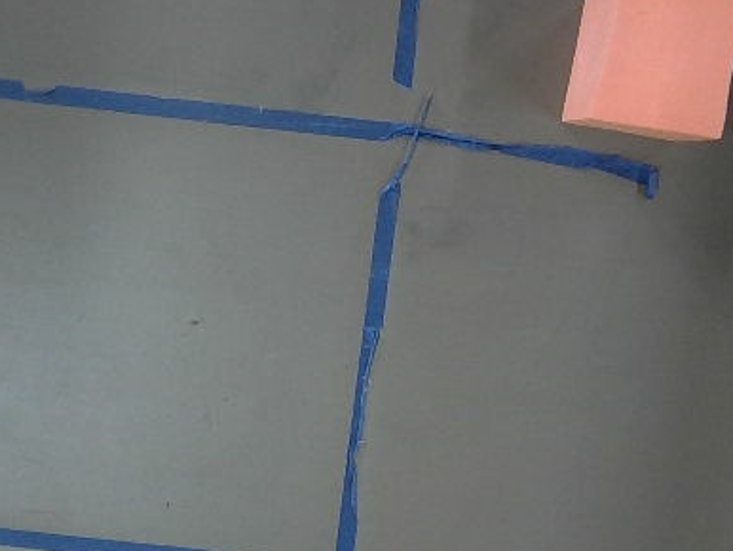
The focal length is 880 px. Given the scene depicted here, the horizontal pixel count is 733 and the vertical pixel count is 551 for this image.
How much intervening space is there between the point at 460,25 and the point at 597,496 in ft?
0.844

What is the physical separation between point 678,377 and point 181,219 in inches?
10.71

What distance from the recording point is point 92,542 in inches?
18.70

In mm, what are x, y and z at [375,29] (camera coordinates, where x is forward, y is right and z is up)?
(439, 4, 123)

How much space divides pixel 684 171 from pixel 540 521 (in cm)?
19.9

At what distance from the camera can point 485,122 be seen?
446 mm

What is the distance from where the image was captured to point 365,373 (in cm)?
46.3

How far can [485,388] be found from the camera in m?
0.464

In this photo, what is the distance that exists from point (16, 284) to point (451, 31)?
257mm

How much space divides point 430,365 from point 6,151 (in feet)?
0.799

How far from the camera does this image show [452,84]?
443mm

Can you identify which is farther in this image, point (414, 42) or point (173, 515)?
point (173, 515)

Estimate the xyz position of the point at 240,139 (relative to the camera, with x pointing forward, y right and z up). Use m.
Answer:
(0.446, -0.064, 0.069)

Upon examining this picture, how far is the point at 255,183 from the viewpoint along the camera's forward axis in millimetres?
449

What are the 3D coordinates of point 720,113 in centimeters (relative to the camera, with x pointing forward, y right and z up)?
(38.6, 15.5, 7.1)

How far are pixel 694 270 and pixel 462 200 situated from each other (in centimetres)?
12.6

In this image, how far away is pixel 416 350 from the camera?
462 millimetres

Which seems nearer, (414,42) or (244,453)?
(414,42)

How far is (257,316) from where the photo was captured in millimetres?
459

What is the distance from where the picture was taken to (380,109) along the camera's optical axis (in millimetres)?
445
